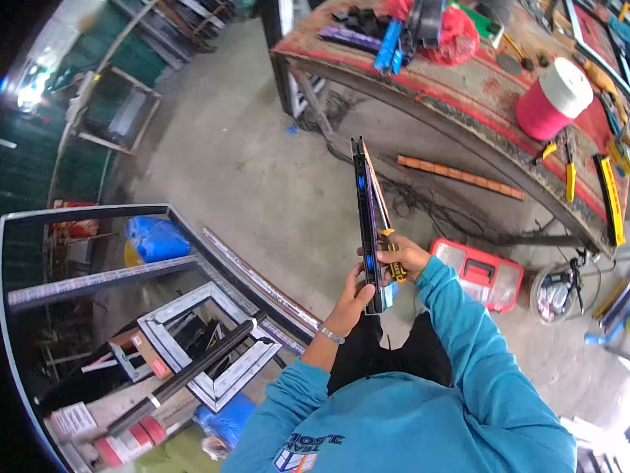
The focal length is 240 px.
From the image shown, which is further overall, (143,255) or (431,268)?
(143,255)

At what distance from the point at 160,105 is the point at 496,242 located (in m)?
2.897

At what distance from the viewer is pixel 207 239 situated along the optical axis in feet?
4.722

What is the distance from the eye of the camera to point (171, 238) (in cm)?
135.0

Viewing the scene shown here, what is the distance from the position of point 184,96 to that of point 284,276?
179.1 centimetres

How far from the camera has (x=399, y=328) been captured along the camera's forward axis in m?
1.047

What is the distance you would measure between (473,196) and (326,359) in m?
1.127

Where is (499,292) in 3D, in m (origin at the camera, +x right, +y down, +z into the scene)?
(0.801, 0.260, 0.824)

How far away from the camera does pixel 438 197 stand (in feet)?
3.641

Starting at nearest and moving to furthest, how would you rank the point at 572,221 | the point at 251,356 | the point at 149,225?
1. the point at 572,221
2. the point at 251,356
3. the point at 149,225

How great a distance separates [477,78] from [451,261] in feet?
2.409

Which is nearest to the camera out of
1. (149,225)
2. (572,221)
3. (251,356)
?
(572,221)

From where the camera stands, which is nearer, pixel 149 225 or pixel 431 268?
pixel 431 268

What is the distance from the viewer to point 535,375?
0.867 m

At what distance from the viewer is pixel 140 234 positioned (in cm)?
112.7

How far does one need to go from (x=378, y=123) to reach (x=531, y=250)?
111.7 cm

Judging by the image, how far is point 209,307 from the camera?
2.260 metres

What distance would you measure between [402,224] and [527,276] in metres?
0.735

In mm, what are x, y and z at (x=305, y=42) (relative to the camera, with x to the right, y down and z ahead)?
(-55, -560, 545)

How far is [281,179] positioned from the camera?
4.461 feet

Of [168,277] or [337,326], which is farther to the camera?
[168,277]

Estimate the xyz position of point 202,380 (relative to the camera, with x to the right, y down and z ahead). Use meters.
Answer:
(-0.501, 0.594, 0.816)

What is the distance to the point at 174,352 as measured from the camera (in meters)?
0.822
